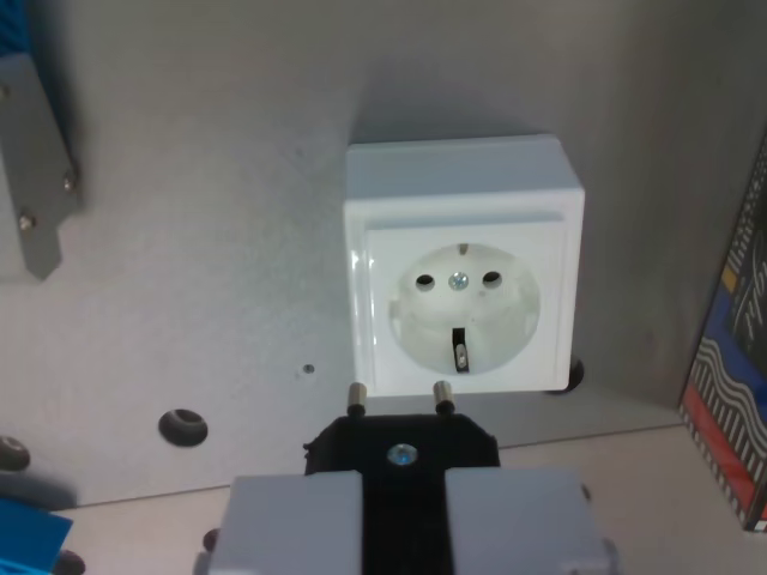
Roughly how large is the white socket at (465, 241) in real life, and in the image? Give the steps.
Actual span ≈ 7.4 cm
Edges: (461, 141), (472, 392)
Span in pixels = √((472 - 461)² + (392 - 141)²) = 251 px
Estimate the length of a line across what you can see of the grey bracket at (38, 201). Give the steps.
Actual span ≈ 5.5 cm
Edges: (38, 79), (38, 278)
Span in pixels = 278 - 79 = 199 px
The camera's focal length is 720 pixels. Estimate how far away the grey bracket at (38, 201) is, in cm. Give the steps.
Distance = focal length · actual span / span in pixels = 720 · 5.5 / 199 = 19.9 cm
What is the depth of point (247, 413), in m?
0.273
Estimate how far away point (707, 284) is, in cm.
24.6
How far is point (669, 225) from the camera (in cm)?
23.6
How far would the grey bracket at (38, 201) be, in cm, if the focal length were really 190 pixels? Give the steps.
Distance = focal length · actual span / span in pixels = 190 · 5.5 / 199 = 5.3 cm
